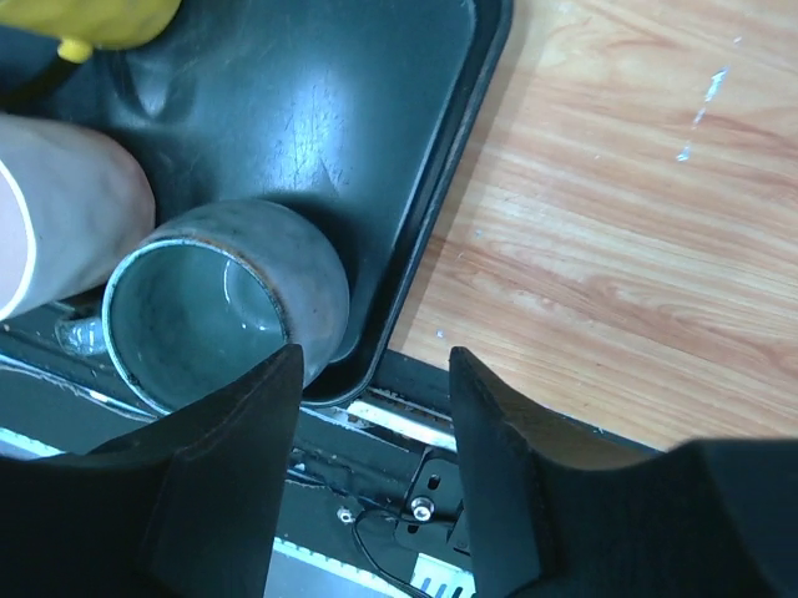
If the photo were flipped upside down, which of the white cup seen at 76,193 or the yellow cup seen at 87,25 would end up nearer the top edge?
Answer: the white cup
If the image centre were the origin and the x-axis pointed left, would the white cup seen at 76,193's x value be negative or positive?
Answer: positive
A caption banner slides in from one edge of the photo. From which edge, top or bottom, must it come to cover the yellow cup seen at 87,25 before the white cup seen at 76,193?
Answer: top
